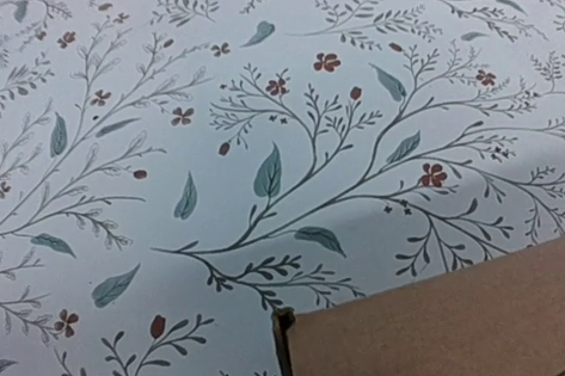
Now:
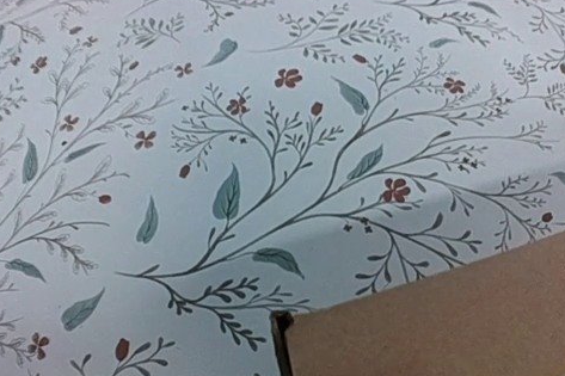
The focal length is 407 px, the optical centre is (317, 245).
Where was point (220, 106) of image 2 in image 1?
[259, 87]
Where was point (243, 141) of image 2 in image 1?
[283, 121]
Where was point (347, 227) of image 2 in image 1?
[387, 208]
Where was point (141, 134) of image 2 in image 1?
[178, 110]
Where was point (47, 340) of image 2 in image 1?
[76, 317]
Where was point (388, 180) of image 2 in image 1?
[426, 165]
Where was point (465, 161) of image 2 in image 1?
[497, 151]
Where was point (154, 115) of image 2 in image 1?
[191, 92]
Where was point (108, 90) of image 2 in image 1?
[141, 66]
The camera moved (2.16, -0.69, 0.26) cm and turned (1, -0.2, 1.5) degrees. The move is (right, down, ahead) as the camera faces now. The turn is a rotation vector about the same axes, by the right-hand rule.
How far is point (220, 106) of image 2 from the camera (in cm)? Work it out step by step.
Same point in image 1: (259, 87)
Lens distortion: too large to triangulate
Depth ≈ 22.6 cm
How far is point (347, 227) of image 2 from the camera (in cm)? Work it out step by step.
Same point in image 1: (387, 208)
Lens distortion: small
With the camera's turn undone = (387, 208) rotated by (-1, 0.2, -1.5) degrees = (387, 213)
Shift in x = 387 - 347 = 40 px
Pixels from centre = 387 - 317 = 70 px
Depth = (focal length · move right - pixels from centre · move ahead) / shift = (407 · 2.16 - 70 · 0.26) / 40 = (879.12 - 18.2) / 40 = 860.92 / 40 = 21.5 cm
